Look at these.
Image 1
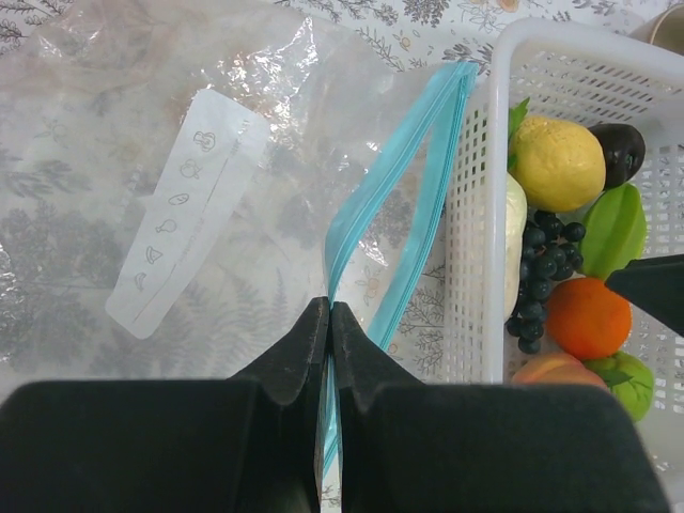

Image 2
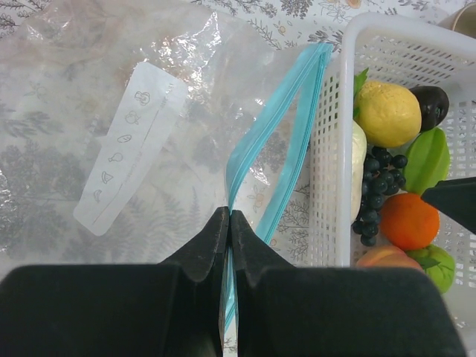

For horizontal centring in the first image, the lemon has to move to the left.
